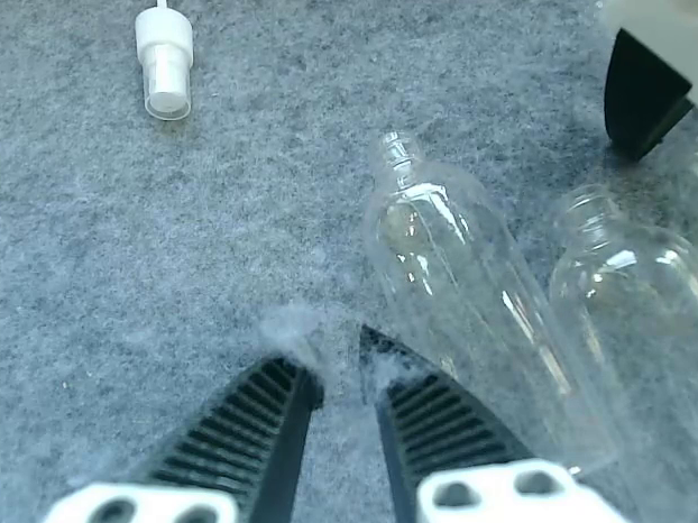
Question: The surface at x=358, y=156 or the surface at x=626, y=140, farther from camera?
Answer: The surface at x=358, y=156.

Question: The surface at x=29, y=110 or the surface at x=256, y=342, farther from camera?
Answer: The surface at x=29, y=110.

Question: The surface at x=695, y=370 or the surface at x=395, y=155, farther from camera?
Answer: The surface at x=395, y=155.

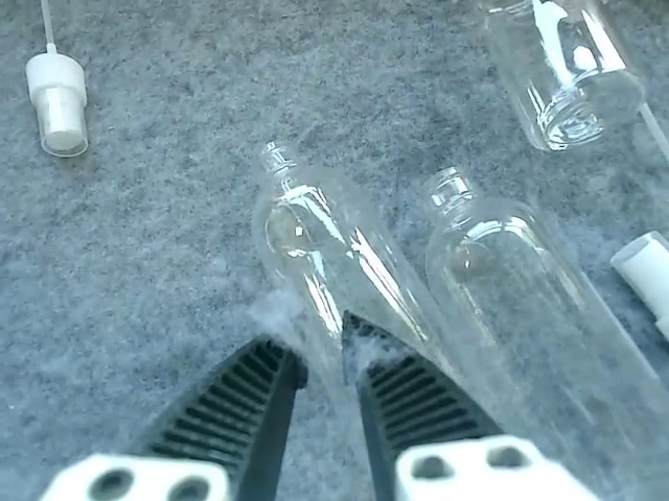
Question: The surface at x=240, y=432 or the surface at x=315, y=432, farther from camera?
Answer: The surface at x=315, y=432.

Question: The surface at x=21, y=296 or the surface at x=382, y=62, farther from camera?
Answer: The surface at x=382, y=62.

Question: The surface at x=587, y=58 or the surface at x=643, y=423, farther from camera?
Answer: The surface at x=587, y=58.

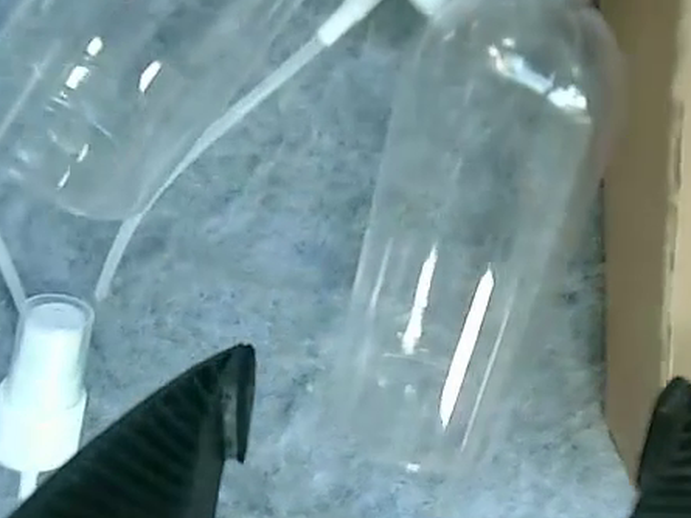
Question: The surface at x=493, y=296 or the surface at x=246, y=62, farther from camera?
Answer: The surface at x=493, y=296.

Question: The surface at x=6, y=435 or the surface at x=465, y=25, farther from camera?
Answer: The surface at x=6, y=435.

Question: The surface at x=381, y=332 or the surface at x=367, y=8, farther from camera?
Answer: The surface at x=381, y=332.

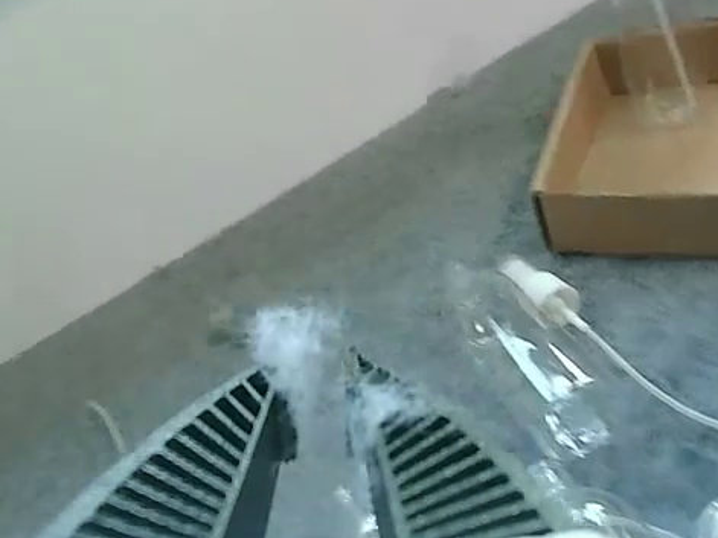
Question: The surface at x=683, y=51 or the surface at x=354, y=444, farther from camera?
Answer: The surface at x=683, y=51.

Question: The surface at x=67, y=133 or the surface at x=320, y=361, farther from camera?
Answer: The surface at x=67, y=133.

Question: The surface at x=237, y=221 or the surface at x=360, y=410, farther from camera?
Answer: The surface at x=237, y=221.

